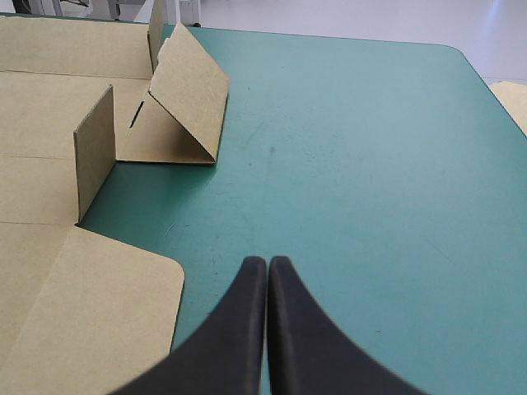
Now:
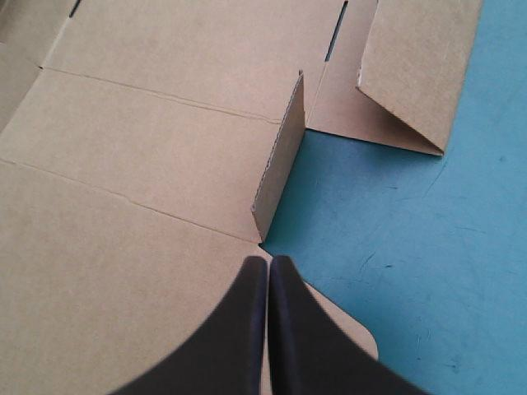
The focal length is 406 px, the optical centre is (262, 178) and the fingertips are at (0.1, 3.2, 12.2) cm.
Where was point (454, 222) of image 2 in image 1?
[227, 196]
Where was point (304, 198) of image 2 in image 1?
[116, 199]
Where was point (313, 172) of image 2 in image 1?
[123, 184]
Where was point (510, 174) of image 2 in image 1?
[256, 170]
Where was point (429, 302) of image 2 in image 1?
[218, 239]
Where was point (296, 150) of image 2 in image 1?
[109, 168]
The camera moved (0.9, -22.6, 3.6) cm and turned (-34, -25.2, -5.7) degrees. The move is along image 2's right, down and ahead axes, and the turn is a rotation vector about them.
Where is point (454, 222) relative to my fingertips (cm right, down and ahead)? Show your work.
In image 1: (227, 196)
Lens distortion: small
Corrected for the turn = (227, 196) rotated by (34, 25.2, 5.7) degrees = (441, -77)
Parallax in y = -77 - 222 = -299 px
Pixels from centre = -77 - 178 = -255 px
Depth = (focal length × move down - pixels from centre × move ahead) / parallax = (406 × (-22.6) - (-255) × 3.6) / (-299) = (-9175.6 - (-918)) / (-299) = -8257.6 / (-299) = 27.6 cm
Right of the camera ≈ 12.9 cm
Down from the camera ≈ 3.0 cm
Offset = (right, down, depth) - fingertips = (12.9, 3.0, 27.6) - (0.1, 3.2, 12.2) = (12.8, -0.2, 15.4) cm
Would closing now pinch that exact spot? no
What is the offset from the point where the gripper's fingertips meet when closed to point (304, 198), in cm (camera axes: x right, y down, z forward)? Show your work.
In image 1: (116, 199)
Lens distortion: small
Corrected for the turn = (116, 199) rotated by (34, 25.2, 5.7) degrees = (309, -71)
Parallax in y = -71 - 198 = -269 px
Pixels from centre = -71 - 178 = -249 px
Depth = (focal length × move down - pixels from centre × move ahead) / parallax = (406 × (-22.6) - (-249) × 3.6) / (-269) = (-9175.6 - (-896.4)) / (-269) = -8279.2 / (-269) = 30.8 cm
Right of the camera = (x - centre x) × depth / focal length = (304 - 262) × 30.8 / 406 = 3.2 cm
Down from the camera = (y - centre y) × depth / focal length = (198 - 178) × 30.8 / 406 = 1.5 cm
Offset = (right, down, depth) - fingertips = (3.2, 1.5, 30.8) - (0.1, 3.2, 12.2) = (3.1, -1.7, 18.6) cm
Would closing now pinch that exact spot? no
